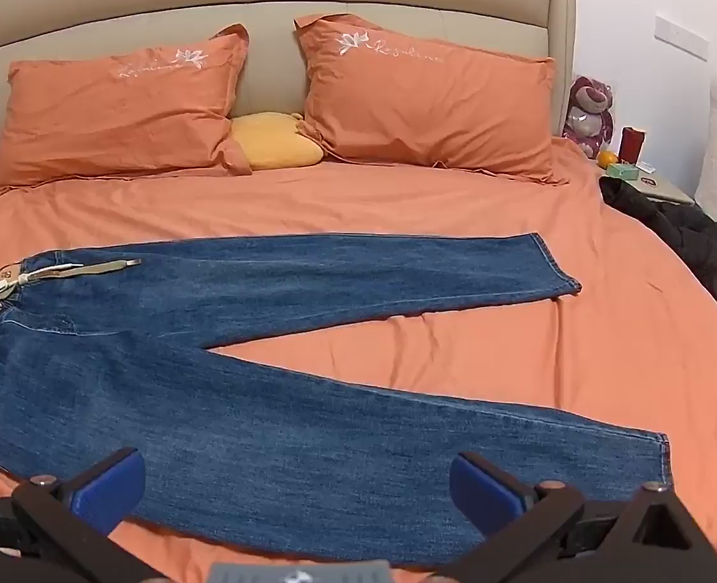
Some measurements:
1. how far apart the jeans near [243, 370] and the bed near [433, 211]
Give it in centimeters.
Roughly 52.5 cm.
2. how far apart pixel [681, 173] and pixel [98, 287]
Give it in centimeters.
Roughly 200.7 cm.
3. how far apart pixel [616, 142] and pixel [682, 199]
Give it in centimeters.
Roughly 31.1 cm.
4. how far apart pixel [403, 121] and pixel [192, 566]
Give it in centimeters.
Roughly 95.0 cm.
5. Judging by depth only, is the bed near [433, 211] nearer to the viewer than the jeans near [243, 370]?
No.
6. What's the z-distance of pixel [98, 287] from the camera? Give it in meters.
Roughly 0.589 m.
